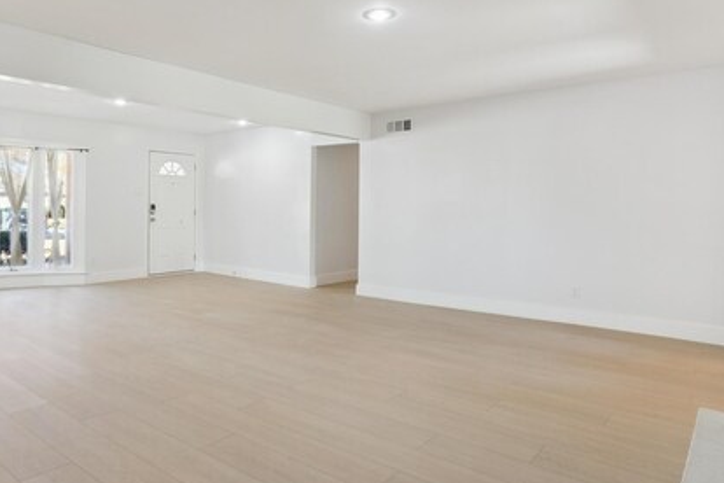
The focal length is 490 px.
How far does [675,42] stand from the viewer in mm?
4159

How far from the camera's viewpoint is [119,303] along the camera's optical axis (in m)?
6.17

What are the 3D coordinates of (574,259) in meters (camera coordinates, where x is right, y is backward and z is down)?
(2.25, -5.68, 0.18)

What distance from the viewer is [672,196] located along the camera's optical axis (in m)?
5.15

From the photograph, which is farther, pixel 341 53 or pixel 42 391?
pixel 341 53

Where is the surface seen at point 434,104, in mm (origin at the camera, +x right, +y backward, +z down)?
(905, -6426, -1789)

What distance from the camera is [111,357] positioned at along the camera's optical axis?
4030 mm

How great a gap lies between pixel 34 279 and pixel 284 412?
6.11 meters

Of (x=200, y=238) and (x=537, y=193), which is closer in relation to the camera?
(x=537, y=193)

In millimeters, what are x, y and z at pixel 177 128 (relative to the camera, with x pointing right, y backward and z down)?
(-3345, -8458, -2043)

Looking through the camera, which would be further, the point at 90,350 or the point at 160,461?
the point at 90,350

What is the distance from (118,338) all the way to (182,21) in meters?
3.02

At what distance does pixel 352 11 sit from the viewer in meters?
3.24

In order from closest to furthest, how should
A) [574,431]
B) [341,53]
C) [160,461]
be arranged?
[160,461], [574,431], [341,53]

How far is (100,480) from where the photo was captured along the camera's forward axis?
2.28m

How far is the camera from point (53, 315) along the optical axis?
5.37 m

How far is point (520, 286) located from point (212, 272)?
5627 mm

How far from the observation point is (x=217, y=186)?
9.09 meters

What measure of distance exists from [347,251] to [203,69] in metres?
4.82

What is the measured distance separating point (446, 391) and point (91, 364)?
109 inches

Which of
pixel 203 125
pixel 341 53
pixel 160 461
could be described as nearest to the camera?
pixel 160 461

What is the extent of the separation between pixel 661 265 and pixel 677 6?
2.69 meters

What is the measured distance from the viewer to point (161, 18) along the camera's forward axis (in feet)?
10.6
